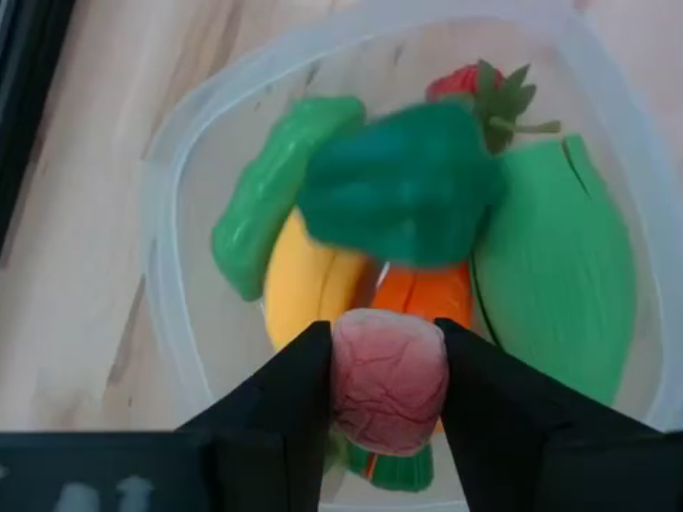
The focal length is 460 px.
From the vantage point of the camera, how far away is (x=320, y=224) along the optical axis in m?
0.135

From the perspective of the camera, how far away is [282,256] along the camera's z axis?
0.167 meters

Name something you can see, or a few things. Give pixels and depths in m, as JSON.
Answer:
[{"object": "orange carrot", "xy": [426, 296], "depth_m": 0.148}, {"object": "yellow banana", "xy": [303, 285], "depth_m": 0.163}, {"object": "strawberry", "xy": [468, 86], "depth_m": 0.146}]

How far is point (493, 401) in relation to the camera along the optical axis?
0.072m

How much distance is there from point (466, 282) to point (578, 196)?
0.041 m

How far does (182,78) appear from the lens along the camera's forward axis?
0.227 meters

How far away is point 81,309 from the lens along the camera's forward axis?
9.50 inches

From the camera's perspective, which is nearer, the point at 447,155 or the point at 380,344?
the point at 380,344

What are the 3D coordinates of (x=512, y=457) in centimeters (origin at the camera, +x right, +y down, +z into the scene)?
(2.5, 2.9, 6.6)

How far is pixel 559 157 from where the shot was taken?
13.2cm

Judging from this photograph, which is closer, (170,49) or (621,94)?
(621,94)

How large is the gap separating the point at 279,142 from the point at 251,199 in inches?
0.94

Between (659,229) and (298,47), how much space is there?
165mm

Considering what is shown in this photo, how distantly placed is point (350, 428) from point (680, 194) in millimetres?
152

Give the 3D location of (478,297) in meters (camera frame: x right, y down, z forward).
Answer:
(0.044, 0.013, 0.148)

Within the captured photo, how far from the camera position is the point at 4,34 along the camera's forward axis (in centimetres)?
24.0

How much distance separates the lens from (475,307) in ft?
0.492

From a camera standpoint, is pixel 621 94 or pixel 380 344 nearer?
pixel 380 344
